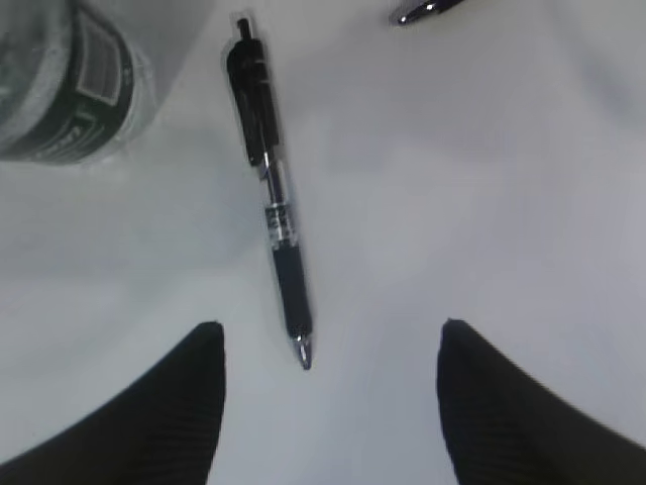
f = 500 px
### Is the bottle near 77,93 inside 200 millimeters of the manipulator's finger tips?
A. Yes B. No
A. Yes

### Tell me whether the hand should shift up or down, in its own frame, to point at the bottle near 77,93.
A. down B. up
B. up

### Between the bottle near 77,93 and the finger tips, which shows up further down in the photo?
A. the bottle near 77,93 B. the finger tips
B. the finger tips

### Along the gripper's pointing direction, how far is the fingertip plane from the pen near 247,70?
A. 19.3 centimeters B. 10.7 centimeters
B. 10.7 centimeters

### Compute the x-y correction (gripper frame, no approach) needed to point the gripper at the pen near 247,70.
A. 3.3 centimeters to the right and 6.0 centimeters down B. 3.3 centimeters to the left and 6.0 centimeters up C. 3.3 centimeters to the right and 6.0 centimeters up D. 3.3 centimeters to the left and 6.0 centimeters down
B. 3.3 centimeters to the left and 6.0 centimeters up

